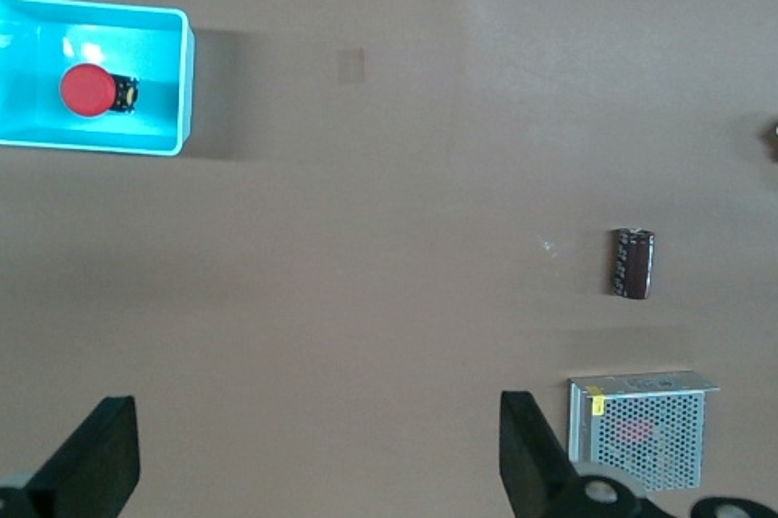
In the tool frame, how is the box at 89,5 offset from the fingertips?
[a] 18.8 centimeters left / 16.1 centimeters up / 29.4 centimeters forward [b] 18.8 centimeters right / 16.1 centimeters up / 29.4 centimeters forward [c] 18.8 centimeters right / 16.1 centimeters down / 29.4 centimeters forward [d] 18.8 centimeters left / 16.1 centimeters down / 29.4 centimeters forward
a
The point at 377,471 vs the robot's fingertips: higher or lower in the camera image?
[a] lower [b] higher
a
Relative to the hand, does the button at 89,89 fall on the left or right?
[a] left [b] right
a
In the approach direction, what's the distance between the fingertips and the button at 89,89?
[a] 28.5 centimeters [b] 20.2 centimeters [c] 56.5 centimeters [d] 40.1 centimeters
a
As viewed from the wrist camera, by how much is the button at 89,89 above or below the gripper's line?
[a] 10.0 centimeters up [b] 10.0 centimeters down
a
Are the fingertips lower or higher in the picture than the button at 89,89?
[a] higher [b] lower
b
